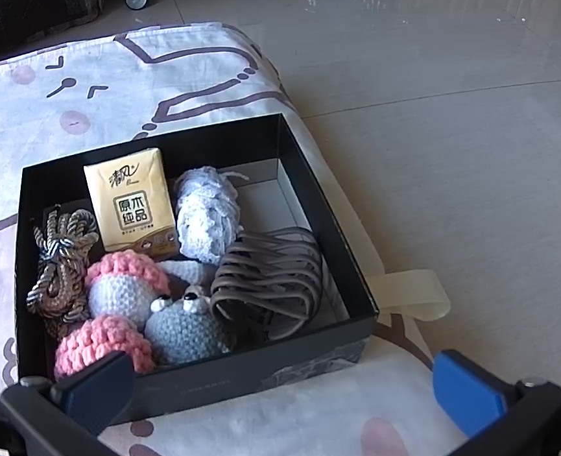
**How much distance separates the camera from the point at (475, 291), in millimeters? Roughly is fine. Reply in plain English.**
545 mm from the camera.

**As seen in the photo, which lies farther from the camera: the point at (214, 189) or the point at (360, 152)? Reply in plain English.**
The point at (360, 152) is more distant.

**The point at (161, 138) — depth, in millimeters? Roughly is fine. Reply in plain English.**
Estimated at 333 mm.

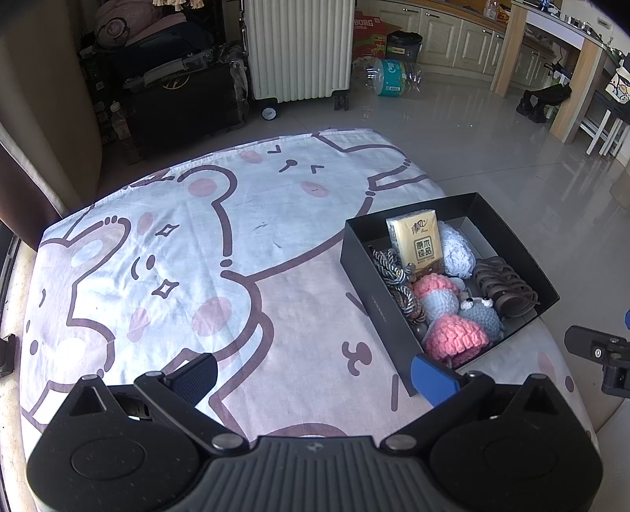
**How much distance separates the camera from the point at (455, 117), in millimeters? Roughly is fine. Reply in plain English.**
985 mm from the camera.

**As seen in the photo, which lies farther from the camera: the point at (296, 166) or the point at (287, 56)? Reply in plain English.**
The point at (287, 56) is more distant.

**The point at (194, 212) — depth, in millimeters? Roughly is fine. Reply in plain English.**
Estimated at 392 mm.

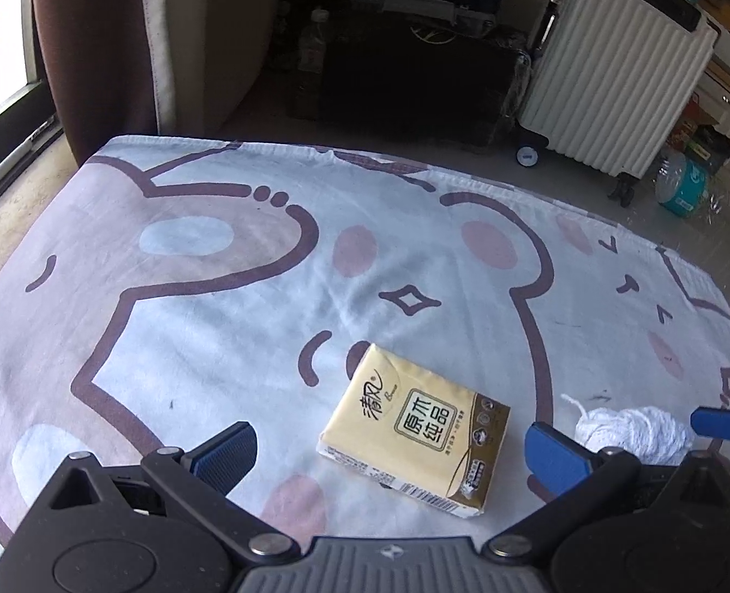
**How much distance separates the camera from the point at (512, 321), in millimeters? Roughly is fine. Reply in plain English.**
249 mm from the camera.

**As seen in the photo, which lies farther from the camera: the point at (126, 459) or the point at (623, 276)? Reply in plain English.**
The point at (623, 276) is more distant.

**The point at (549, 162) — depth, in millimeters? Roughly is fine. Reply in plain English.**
Estimated at 856 mm.

